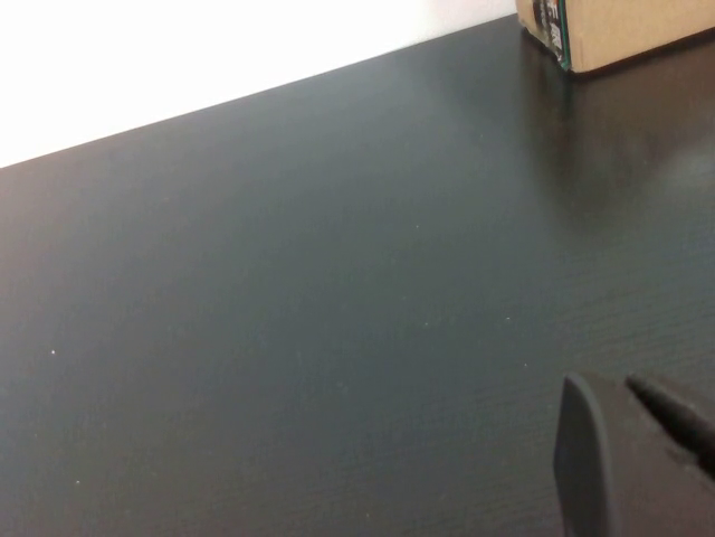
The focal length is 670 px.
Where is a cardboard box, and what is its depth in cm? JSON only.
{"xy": [620, 27], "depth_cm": 42.3}
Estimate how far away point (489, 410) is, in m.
0.282
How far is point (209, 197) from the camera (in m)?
0.474
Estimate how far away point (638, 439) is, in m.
0.085
